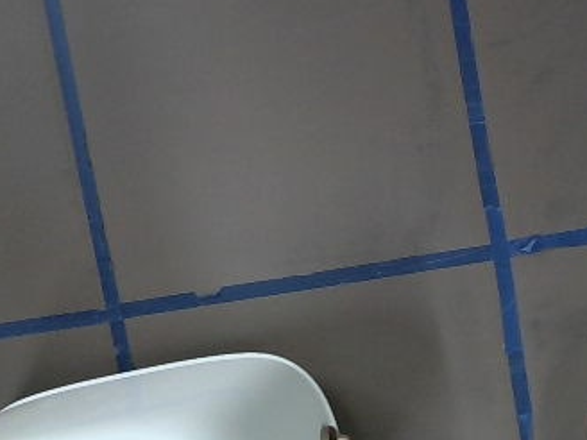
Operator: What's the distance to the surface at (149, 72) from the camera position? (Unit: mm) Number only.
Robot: 527
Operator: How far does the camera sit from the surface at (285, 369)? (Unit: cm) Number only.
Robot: 48.7
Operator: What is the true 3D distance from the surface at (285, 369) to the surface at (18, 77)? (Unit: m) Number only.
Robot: 0.246
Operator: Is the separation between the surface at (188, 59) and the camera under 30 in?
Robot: yes
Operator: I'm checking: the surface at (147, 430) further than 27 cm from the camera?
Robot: yes
